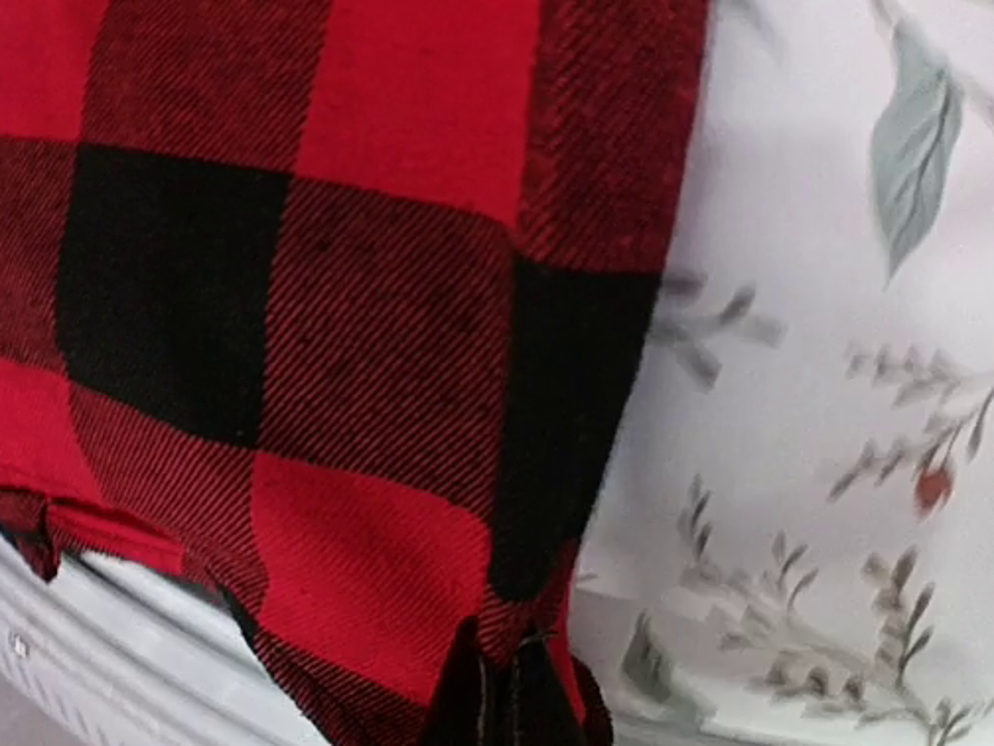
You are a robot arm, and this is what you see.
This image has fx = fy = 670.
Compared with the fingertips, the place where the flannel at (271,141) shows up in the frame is higher.
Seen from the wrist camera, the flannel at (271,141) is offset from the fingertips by 3 centimetres to the left.
